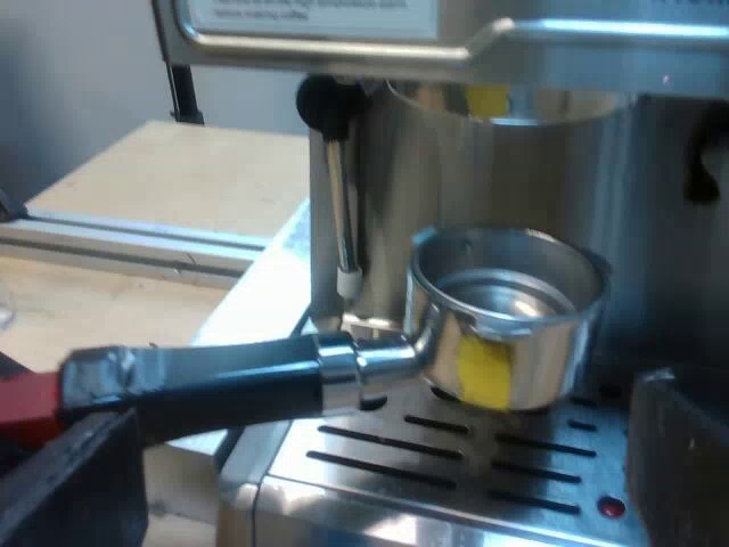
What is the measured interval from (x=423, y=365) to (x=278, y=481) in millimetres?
106

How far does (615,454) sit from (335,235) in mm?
169

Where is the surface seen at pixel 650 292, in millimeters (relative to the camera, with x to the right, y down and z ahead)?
(129, 3, 327)

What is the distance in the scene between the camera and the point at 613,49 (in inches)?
6.79

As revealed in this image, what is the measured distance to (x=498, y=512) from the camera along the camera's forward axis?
27.6 centimetres

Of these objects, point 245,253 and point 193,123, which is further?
point 193,123

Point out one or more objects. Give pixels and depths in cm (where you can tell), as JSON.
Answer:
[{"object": "dark handle", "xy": [216, 382], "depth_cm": 19.9}, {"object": "slotted drip tray", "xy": [480, 457], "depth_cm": 29.9}, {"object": "metal holder", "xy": [507, 313]}]

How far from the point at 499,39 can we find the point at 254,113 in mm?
1149

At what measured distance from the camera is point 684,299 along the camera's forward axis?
0.324 metres

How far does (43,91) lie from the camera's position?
4.462 ft

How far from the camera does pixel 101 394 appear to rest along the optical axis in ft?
0.631

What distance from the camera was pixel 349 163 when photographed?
328mm

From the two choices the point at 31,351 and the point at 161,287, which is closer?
the point at 31,351

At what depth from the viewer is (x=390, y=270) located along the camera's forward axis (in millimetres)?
359

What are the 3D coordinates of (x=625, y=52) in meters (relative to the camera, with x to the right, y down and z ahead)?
(0.062, -0.057, 0.172)

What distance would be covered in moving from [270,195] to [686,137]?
0.406m

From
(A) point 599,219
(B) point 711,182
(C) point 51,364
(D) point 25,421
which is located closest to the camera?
(D) point 25,421

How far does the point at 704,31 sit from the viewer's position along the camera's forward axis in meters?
0.165
